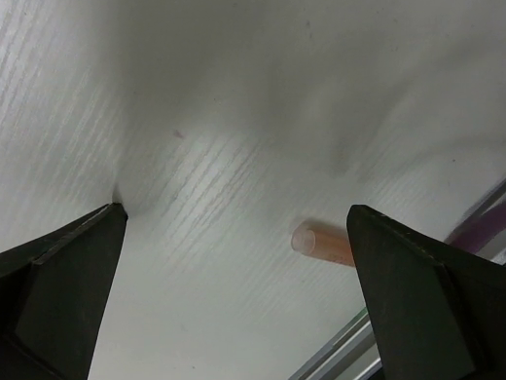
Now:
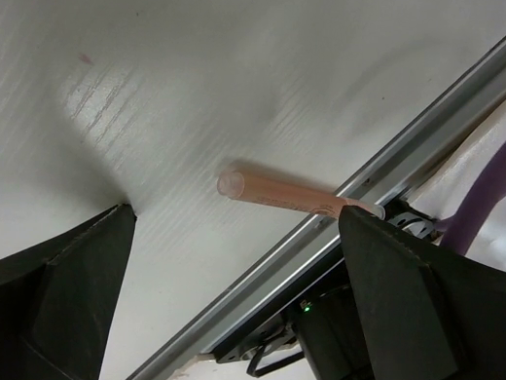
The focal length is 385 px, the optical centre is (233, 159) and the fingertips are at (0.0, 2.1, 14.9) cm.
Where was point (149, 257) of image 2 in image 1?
[232, 311]
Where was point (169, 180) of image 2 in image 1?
[247, 236]
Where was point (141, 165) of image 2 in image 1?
[223, 220]
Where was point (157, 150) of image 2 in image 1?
[236, 207]
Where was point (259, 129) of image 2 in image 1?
[329, 187]
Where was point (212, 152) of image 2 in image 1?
[285, 210]
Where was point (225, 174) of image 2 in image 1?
[298, 232]
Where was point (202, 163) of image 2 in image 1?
[277, 220]
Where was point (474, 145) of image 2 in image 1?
out of view
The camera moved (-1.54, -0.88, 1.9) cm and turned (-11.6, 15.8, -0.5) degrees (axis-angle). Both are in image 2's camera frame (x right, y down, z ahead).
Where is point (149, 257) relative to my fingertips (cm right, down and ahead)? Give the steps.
Same point in image 1: (232, 311)
Lens distortion: small
Without the rotation = (232, 311) rotated by (11.6, -15.8, 0.5) degrees = (125, 230)
Parallax in y = 230 − 257 = -27 px
Pixels from centre = 230 − 159 = 71 px
Depth = (focal length × move down − pixels from centre × move ahead) / parallax = (385 × (-0.88) − 71 × 1.9) / (-27) = (-338.8 − 134.9) / (-27) = -473.7 / (-27) = 17.5 cm
Right of the camera = (x − centre x) × depth / focal length = (149 − 233) × 17.5 / 385 = -3.8 cm
Down from the camera = (y − centre y) × depth / focal length = (257 − 159) × 17.5 / 385 = 4.5 cm
Offset = (right, down, depth) − fingertips = (-3.8, 4.5, 17.5) − (0.0, 2.1, 14.9) = (-3.8, 2.4, 2.6) cm
If I closed now, would that point be between the fingertips? no
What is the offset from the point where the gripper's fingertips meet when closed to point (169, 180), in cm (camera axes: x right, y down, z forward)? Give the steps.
Same point in image 1: (247, 236)
Lens distortion: small
Without the rotation = (247, 236) rotated by (11.6, -15.8, 0.5) degrees = (139, 157)
Parallax in x = 139 − 169 = -30 px
Pixels from centre = 139 − 233 = -94 px
Depth = (focal length × move right − pixels from centre × move ahead) / parallax = (385 × (-1.54) − (-94) × 1.9) / (-30) = (-592.9 − (-178.6)) / (-30) = -414.3 / (-30) = 13.8 cm
Right of the camera = (x − centre x) × depth / focal length = (169 − 233) × 13.8 / 385 = -2.3 cm
Down from the camera = (y − centre y) × depth / focal length = (180 − 159) × 13.8 / 385 = 0.8 cm
Offset = (right, down, depth) − fingertips = (-2.3, 0.8, 13.8) − (0.0, 2.1, 14.9) = (-2.3, -1.3, -1.1) cm
If I closed now, would that point be between the fingertips? maybe
